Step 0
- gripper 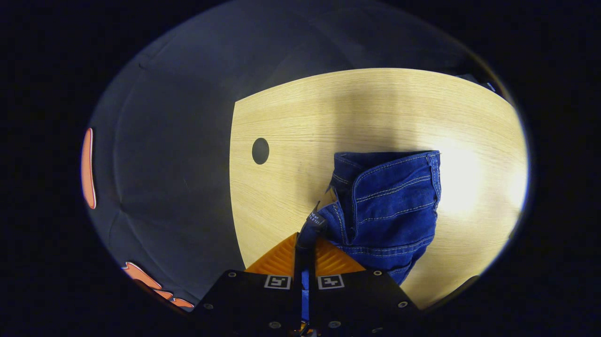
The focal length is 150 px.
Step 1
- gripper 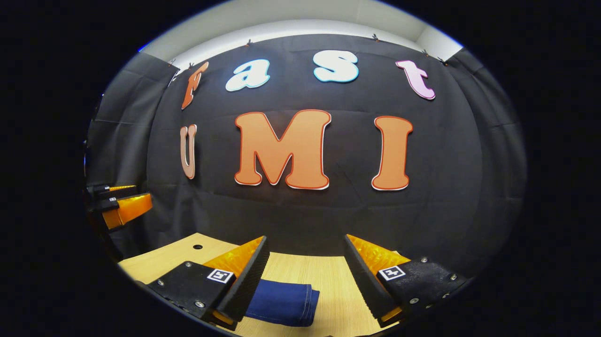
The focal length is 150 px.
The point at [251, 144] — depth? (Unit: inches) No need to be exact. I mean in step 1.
20 inches

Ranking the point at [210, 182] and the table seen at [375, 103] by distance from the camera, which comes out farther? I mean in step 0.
the point at [210, 182]

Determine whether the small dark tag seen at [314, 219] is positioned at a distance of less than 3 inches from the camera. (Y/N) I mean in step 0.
N

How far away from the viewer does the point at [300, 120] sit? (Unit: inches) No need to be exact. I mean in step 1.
19 inches

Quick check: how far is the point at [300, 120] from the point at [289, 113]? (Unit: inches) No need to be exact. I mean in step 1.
2 inches

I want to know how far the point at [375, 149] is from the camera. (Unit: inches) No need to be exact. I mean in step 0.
6 inches

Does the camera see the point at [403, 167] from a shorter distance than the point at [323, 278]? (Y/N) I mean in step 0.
N

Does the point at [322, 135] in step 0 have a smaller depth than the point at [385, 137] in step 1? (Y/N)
Y

